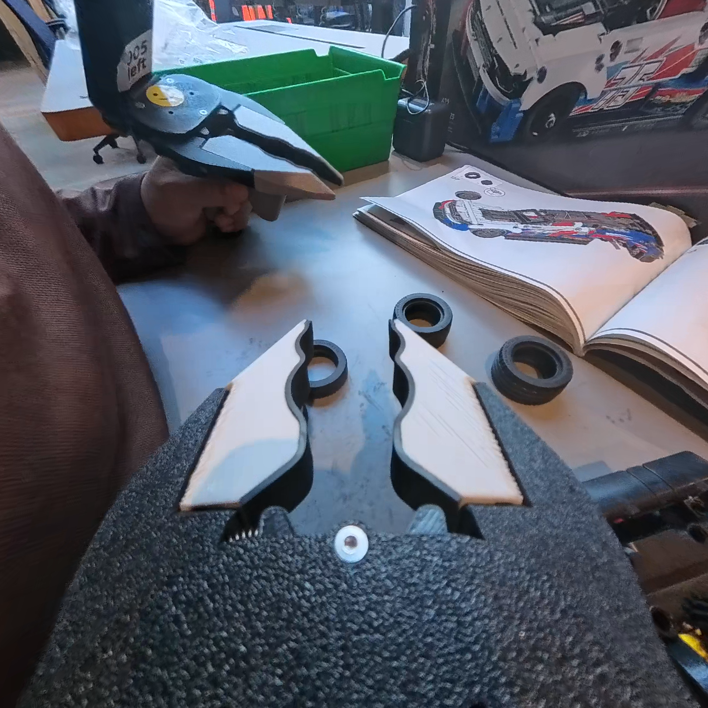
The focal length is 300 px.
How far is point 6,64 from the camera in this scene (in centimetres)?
407.2

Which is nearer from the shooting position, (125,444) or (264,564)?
(264,564)

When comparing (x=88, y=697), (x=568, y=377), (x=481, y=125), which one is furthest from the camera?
(x=481, y=125)

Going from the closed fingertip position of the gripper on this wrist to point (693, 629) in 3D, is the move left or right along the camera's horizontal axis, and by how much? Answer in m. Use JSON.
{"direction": "right", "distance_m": 0.107}

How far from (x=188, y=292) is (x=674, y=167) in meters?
0.459

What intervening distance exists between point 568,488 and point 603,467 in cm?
14.5

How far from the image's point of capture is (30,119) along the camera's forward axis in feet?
10.420

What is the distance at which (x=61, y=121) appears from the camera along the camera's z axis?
1.294 feet

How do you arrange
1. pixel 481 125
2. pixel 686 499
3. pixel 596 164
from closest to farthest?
1. pixel 686 499
2. pixel 596 164
3. pixel 481 125

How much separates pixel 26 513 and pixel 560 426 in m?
0.249

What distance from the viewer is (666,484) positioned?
11.8cm

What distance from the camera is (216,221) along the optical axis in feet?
0.955

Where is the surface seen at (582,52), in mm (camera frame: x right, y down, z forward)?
(223, -295, 291)

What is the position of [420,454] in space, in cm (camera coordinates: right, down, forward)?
(1.6, 2.5, 7.2)

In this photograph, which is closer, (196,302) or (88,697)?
(88,697)

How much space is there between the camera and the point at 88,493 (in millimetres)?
116

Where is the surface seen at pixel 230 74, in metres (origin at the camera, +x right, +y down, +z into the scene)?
(-0.182, -0.412, 0.437)

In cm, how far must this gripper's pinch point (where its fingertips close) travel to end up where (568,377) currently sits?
13.6

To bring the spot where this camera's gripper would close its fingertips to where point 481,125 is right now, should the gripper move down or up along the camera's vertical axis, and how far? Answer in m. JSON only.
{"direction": "up", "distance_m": 0.300}

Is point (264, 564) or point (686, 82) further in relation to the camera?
point (686, 82)

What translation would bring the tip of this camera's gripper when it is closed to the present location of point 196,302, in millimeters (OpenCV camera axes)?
(-142, -32, 117)

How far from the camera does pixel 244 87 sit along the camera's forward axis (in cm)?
45.3

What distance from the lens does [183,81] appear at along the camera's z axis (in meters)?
0.237

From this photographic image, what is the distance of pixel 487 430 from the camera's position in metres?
0.079

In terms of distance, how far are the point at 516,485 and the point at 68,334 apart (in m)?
0.181

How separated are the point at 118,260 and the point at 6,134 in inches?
4.70

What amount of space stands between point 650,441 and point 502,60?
438 mm
